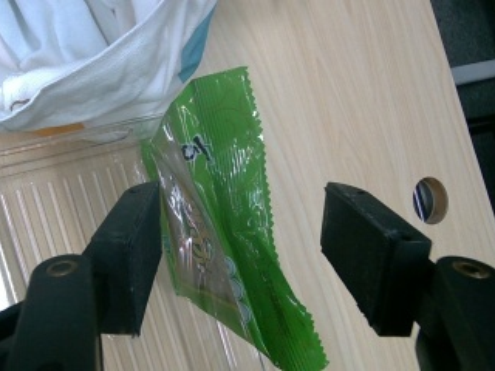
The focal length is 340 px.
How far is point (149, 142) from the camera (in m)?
0.255
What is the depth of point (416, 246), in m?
0.068
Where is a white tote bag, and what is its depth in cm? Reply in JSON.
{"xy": [2, 65], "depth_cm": 20.0}
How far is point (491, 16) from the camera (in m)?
1.318
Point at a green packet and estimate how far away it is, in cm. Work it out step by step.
Pixel: (203, 152)
Edge pixels: (185, 88), (257, 349)
Apparent size = √((257 − 185)² + (349 − 88)²) = 271 px
True size ≈ 10.4 cm
Depth = focal length × true size ÷ apparent size = 340 × 10.4 ÷ 271 = 13.0 cm
